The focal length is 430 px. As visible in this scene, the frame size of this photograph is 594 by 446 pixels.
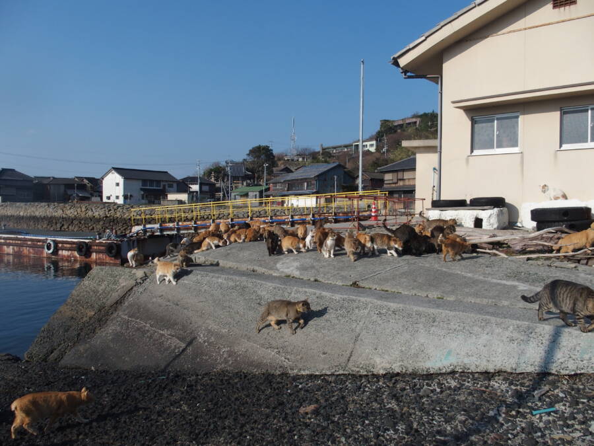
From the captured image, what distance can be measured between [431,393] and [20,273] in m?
26.9

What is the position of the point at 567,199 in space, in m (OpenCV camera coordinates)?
(6.91, -0.59, 11.04)

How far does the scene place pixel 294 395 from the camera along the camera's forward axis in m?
5.03

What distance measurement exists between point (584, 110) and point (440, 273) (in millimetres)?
7120

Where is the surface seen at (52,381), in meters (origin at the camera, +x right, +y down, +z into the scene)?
(-3.86, 2.50, 6.81)

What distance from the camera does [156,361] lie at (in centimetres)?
685

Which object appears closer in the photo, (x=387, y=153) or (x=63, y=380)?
(x=63, y=380)

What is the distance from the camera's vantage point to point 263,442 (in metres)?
4.21

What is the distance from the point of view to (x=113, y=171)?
6631 cm

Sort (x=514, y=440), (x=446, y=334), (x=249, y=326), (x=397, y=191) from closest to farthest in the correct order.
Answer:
(x=514, y=440)
(x=446, y=334)
(x=249, y=326)
(x=397, y=191)

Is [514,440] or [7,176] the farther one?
[7,176]

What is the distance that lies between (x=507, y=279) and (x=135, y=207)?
171 ft

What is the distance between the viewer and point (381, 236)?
9.04 meters

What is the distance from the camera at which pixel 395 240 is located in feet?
29.2

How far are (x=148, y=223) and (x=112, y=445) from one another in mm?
39134

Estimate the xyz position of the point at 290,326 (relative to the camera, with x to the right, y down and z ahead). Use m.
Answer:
(-0.10, 1.47, 6.16)

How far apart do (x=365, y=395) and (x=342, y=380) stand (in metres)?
0.48

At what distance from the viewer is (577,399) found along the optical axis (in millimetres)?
4105

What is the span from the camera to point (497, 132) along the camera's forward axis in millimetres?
12266

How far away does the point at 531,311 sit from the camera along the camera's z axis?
567 centimetres

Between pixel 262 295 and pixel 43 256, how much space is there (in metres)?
28.0

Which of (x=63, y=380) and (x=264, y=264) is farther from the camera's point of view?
(x=264, y=264)

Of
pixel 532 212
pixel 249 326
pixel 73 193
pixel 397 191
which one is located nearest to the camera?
pixel 249 326
